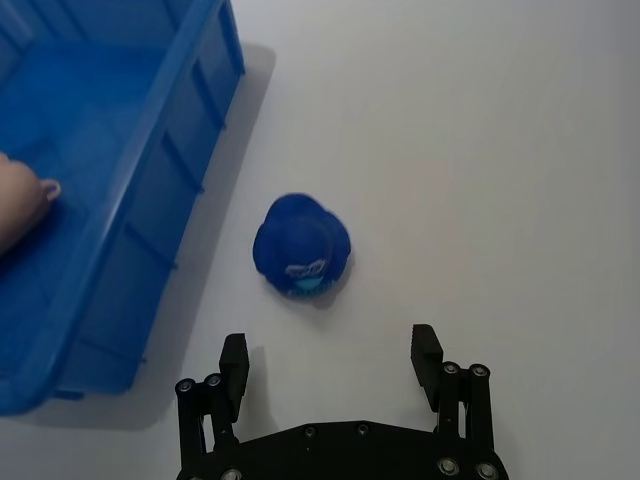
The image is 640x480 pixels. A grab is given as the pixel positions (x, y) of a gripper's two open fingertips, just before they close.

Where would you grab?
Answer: [[231, 261], [370, 237]]

